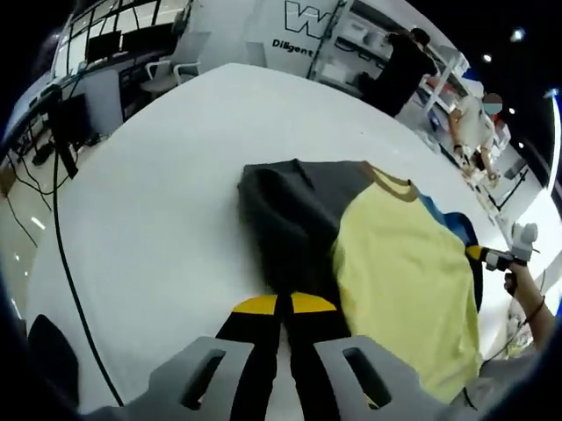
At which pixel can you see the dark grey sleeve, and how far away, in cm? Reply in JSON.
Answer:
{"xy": [285, 219], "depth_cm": 15.7}

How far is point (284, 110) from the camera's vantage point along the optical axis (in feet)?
1.205

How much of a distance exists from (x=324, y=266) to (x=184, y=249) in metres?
0.115

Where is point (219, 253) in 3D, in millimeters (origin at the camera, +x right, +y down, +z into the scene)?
(-53, 34, 141)

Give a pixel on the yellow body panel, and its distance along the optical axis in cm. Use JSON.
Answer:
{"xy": [404, 272], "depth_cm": 17.7}

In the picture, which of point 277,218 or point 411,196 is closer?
point 277,218

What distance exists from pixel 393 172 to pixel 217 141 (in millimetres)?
342

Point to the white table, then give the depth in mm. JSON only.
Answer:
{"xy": [159, 203], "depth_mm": 149}

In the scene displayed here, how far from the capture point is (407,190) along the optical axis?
0.301 metres

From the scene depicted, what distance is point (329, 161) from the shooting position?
274mm

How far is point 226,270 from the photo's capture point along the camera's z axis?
0.134 metres

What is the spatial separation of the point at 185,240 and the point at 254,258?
60 mm

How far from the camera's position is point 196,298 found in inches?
4.45

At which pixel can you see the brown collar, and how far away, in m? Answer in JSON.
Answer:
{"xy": [391, 179], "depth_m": 0.303}

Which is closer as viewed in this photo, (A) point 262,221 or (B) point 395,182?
(A) point 262,221

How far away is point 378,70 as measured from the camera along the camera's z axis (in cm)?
182.6

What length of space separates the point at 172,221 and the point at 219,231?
0.045m

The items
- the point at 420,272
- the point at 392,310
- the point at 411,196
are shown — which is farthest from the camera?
the point at 411,196

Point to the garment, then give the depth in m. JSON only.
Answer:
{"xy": [385, 263], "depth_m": 0.177}

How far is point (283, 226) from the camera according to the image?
15.1 centimetres

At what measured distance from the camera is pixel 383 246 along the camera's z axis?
0.632ft

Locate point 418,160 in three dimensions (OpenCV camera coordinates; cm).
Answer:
(45.7, -17.3, 50.4)
